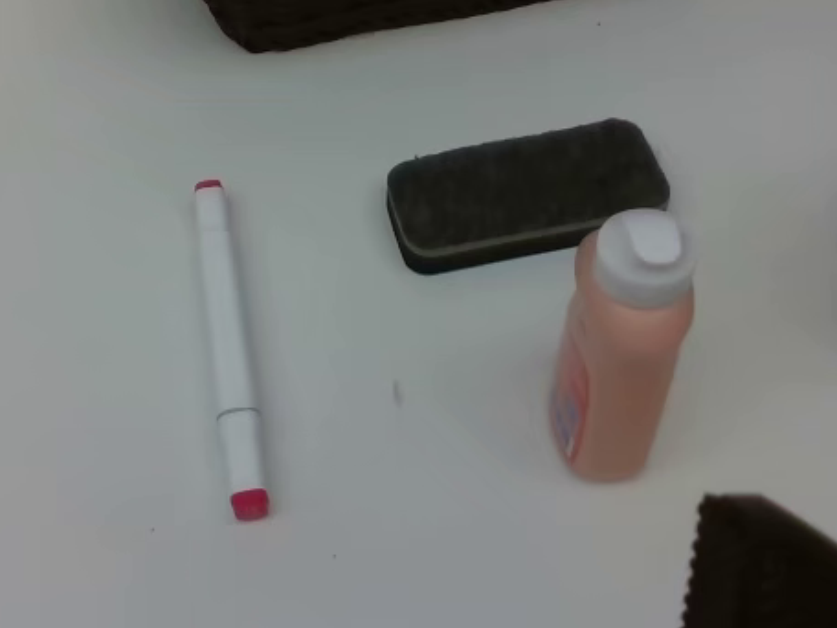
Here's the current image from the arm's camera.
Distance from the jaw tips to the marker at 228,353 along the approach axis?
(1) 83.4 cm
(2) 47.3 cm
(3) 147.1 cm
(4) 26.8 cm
4
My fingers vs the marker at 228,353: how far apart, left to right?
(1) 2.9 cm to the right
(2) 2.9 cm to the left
2
